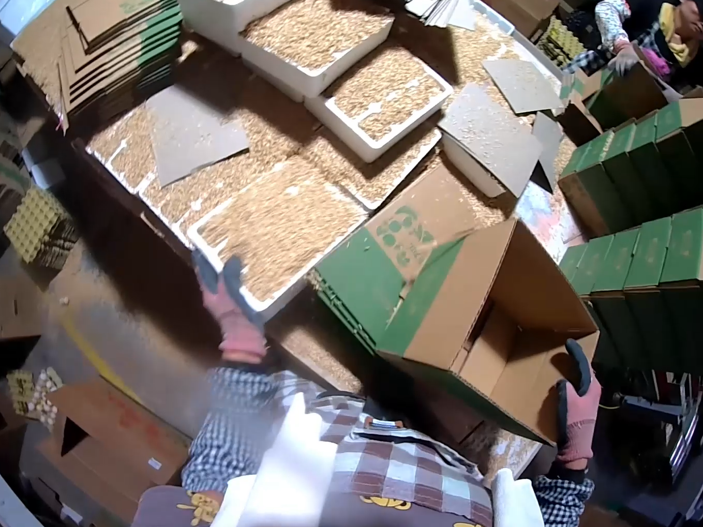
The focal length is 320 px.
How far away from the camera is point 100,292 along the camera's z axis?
1112mm

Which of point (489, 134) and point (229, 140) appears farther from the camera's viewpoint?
point (489, 134)

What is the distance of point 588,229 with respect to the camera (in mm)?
707

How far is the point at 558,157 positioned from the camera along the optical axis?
0.71 meters

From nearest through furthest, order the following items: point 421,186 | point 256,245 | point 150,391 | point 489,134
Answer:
point 256,245, point 421,186, point 489,134, point 150,391

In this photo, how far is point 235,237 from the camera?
0.45m

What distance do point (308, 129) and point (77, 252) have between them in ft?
4.54

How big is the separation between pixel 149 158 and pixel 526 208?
0.86 metres

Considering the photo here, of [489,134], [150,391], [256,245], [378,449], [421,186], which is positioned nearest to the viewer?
[378,449]

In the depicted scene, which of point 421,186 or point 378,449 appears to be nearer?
point 378,449

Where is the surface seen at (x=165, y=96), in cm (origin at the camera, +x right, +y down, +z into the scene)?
(-38.0, -35.8, 51.4)

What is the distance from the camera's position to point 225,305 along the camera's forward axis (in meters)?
0.39

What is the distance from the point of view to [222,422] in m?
0.34

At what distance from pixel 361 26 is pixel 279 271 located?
44.5 cm

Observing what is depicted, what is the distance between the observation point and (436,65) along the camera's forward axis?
61.7 cm

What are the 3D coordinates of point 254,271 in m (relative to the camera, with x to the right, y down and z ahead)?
(-0.134, 0.011, 0.428)

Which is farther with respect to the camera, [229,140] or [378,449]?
[229,140]

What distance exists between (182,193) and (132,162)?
5.67 inches

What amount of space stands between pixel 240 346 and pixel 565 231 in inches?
32.30

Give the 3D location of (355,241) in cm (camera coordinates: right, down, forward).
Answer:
(0.7, -3.2, 46.5)

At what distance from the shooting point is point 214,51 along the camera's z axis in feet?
1.81

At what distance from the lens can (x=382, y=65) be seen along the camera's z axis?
1.692 ft

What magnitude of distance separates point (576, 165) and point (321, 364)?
81.3 centimetres
